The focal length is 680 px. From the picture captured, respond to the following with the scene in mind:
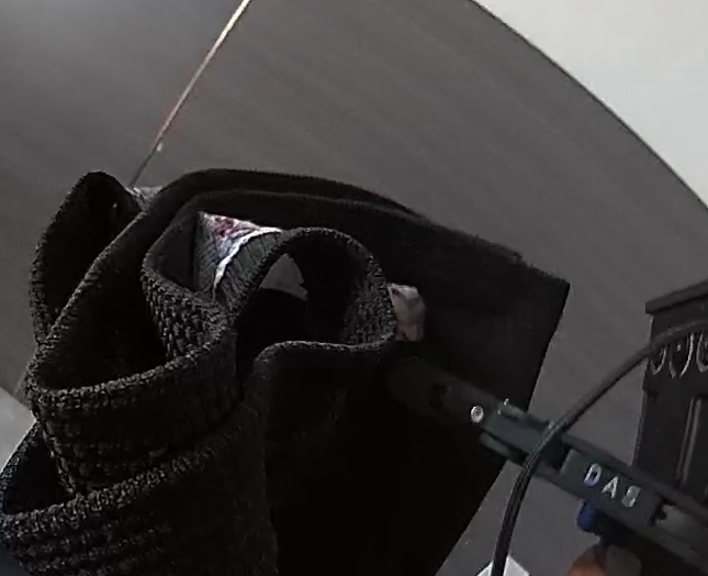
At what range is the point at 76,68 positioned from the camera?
1.092 meters

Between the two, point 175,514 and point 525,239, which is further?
point 525,239

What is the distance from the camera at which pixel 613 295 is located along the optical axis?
1141mm

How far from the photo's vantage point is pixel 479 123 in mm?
1093

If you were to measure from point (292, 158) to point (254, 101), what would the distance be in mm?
116

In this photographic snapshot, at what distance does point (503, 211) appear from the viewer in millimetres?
1120

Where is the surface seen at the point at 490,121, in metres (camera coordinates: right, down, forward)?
(0.233, -0.279, 1.092)

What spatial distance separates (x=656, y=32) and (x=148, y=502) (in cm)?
123.4

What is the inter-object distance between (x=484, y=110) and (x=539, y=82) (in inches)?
4.32

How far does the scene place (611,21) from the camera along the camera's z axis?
1.048m

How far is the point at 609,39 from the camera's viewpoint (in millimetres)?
1056

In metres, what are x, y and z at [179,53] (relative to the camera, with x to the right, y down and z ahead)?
(-0.278, -0.410, 1.082)

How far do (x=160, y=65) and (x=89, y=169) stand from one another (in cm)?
22.9

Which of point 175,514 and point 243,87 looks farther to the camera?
point 243,87

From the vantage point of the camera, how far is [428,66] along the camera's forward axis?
1.076 metres

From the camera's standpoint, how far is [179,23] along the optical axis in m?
1.071

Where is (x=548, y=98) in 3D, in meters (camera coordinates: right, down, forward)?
(0.336, -0.323, 1.080)

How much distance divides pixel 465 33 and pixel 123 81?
586 millimetres

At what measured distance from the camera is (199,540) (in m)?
0.069

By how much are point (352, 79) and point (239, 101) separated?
19.2 centimetres

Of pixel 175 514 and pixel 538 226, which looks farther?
pixel 538 226
